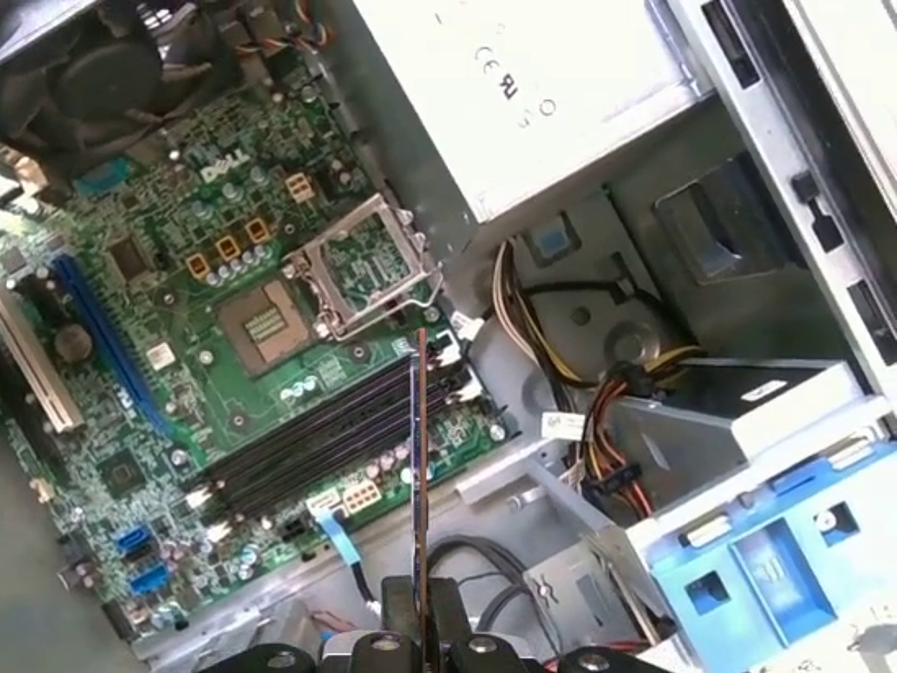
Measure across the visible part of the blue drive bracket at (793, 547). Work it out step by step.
Physical size: about 4.5 cm
Endpoints: (760, 487), (833, 621)
Size in pixels = sqrt((833 - 760)^2 + (621 - 487)^2) = 153 px
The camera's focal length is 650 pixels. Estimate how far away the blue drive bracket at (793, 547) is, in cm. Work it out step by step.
Distance from the camera = focal length * physical size / size in pixels = 650 * 4.5 / 153 = 19.1 cm
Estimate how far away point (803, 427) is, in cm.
19.9
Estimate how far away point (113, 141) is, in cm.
28.4
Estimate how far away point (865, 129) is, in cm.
17.7
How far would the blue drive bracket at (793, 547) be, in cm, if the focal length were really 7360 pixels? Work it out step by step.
Distance from the camera = focal length * physical size / size in pixels = 7360 * 4.5 / 153 = 216.5 cm
